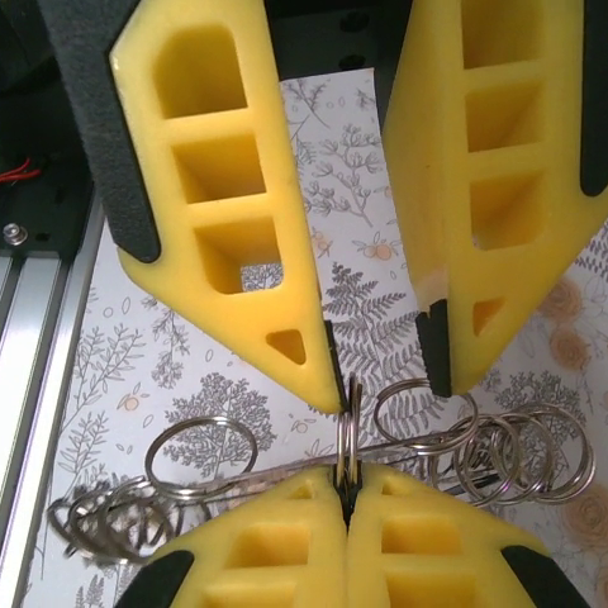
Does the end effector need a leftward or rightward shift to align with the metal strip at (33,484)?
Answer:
Horizontally, the metal strip at (33,484) is offset from the gripper to the left.
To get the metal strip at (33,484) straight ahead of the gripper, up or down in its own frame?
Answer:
To aim directly at the metal strip at (33,484), the end effector must shift, in its own frame, down.
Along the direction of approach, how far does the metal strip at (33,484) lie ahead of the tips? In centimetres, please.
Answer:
To be level with the metal strip at (33,484), the gripper must still advance 12.8 centimeters.
